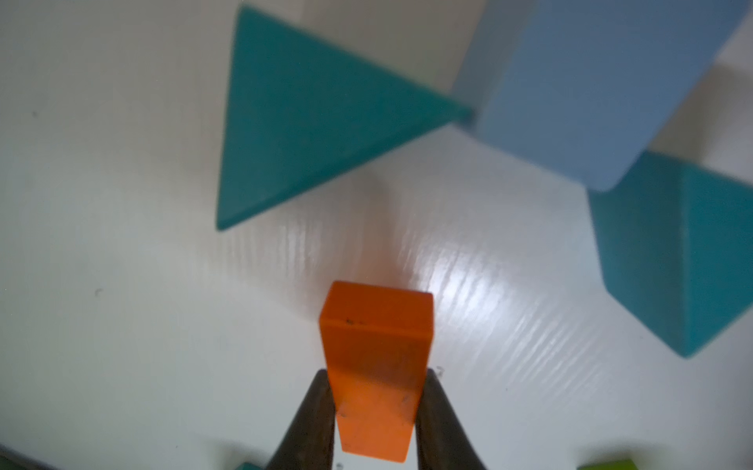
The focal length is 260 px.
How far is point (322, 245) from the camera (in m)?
0.092
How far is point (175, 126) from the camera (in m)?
0.075
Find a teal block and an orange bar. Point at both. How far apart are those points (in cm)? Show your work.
Teal block: at (673, 221), depth: about 5.5 cm
Orange bar: at (375, 322), depth: about 6.5 cm
Offset across the image: about 6.7 cm
Depth offset = 6.5 - 5.5 = 1.0 cm
Straight-line distance = sqrt(offset across the image^2 + depth offset^2) = sqrt(6.7^2 + 1.0^2) = 6.8 cm
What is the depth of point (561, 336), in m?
0.107
